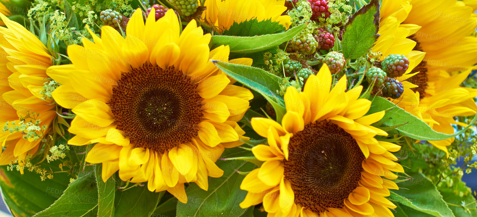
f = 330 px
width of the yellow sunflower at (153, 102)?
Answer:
131 millimetres
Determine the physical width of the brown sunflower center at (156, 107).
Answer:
62 millimetres
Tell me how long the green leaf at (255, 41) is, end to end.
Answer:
61 millimetres
